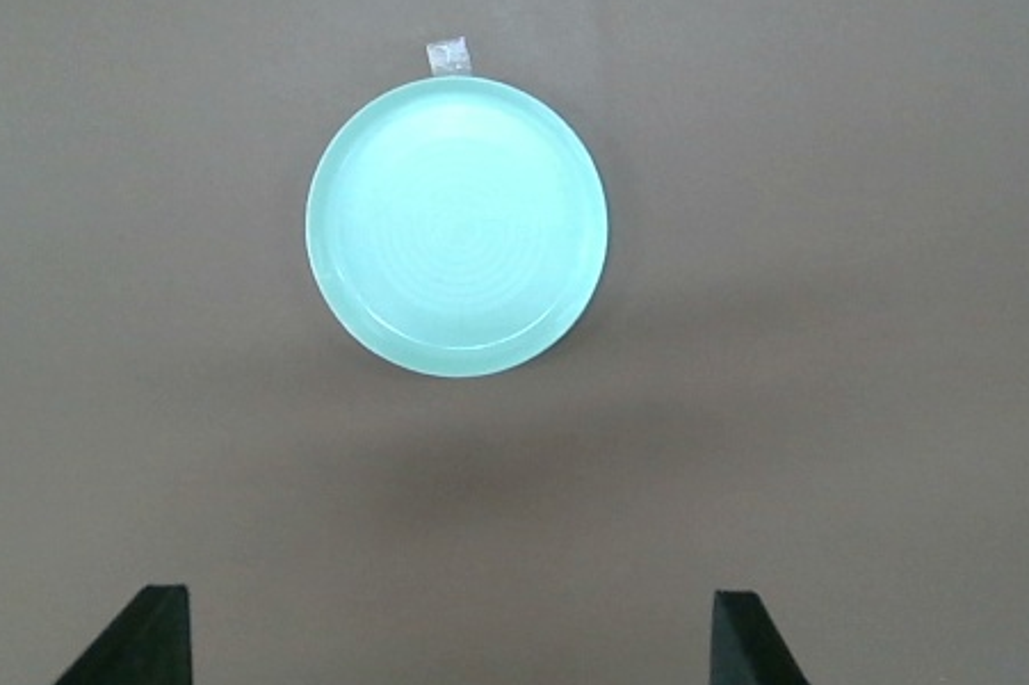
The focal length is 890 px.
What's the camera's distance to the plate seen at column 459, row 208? 55 cm
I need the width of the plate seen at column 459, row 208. 19 cm
